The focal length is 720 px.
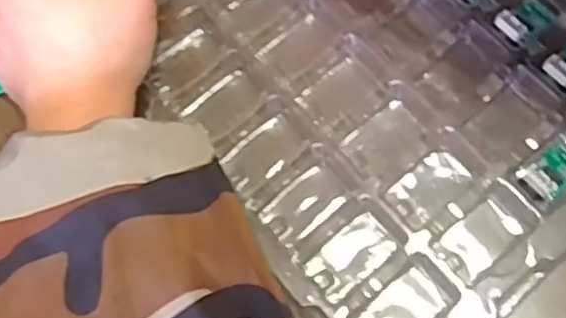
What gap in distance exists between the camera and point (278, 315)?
266 millimetres

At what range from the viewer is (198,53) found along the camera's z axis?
34.8 centimetres

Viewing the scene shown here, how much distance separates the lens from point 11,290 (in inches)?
9.61

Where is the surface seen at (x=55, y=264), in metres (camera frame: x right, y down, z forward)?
(-0.074, 0.034, 0.243)

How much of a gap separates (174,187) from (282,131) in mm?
84

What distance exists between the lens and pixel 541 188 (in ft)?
1.014

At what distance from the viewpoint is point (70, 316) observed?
236 mm

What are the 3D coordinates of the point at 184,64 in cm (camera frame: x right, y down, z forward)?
(-4.7, -4.6, 34.6)

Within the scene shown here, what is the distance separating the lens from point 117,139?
258mm

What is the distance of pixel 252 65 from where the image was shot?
33.0 centimetres

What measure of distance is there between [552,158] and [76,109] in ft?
0.662

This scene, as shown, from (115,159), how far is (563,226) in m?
0.187

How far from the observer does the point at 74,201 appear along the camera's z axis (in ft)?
0.817

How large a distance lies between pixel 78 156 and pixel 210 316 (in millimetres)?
71

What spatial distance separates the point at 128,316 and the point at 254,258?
0.175ft

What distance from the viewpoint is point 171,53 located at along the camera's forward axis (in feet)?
1.138

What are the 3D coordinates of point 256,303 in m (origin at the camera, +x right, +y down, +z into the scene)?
(-0.009, 0.050, 0.259)
